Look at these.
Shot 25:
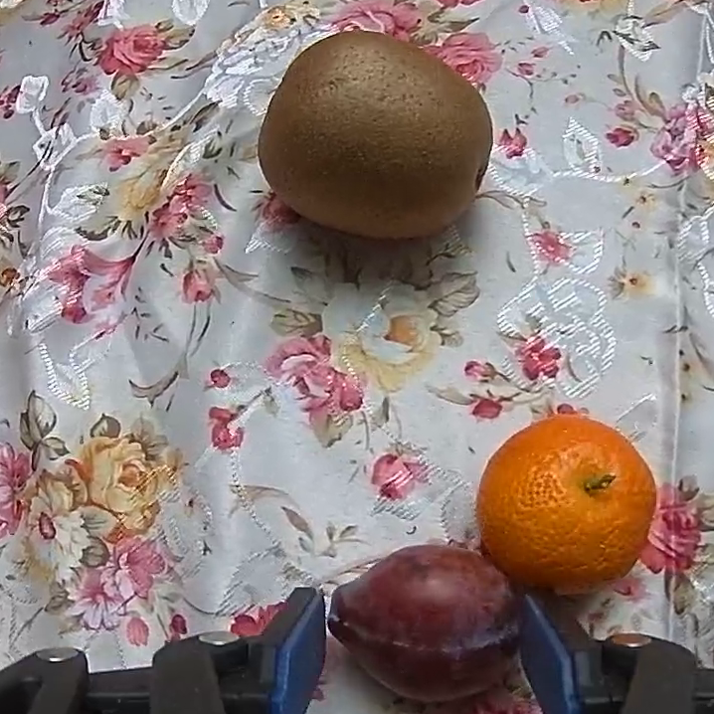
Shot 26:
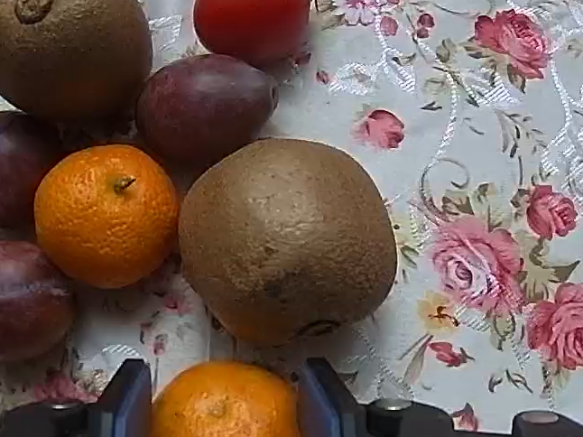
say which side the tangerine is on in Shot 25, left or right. right
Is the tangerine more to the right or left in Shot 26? left
